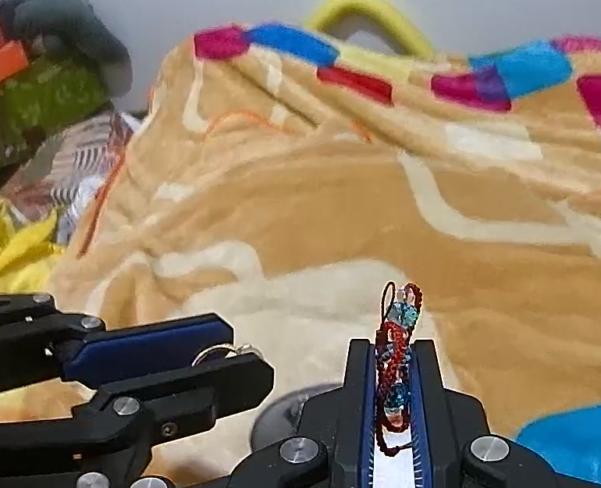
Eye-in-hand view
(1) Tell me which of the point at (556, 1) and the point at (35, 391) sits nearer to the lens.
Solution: point at (35, 391)
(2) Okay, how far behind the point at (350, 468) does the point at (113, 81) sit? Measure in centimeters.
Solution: 168.9
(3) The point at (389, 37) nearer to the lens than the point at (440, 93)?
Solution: No.
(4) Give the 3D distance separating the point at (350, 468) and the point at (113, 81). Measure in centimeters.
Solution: 197.7
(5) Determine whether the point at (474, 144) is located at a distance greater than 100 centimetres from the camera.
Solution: No.
